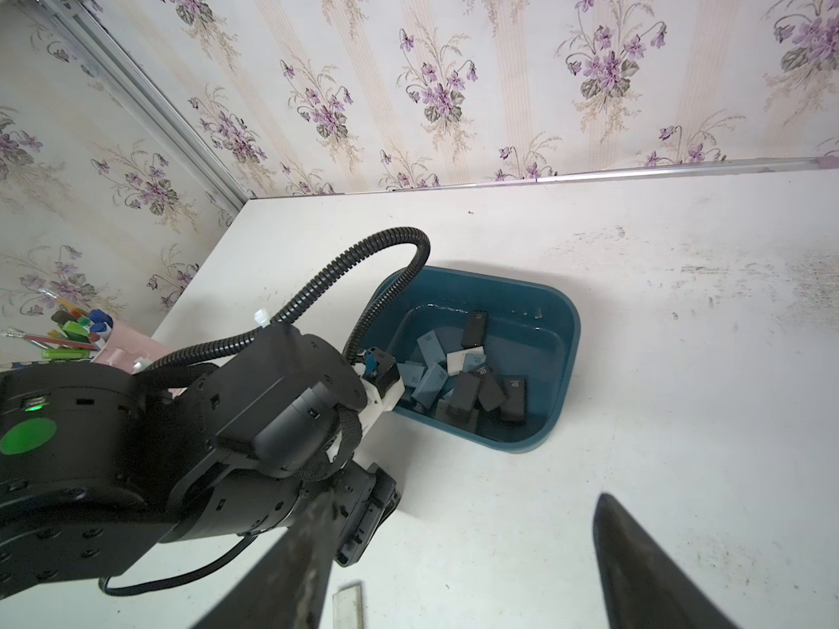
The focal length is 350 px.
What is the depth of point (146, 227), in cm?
66.0
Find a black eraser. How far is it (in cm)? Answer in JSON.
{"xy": [513, 407], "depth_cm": 36.9}
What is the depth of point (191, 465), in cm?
16.1
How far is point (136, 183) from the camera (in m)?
0.64
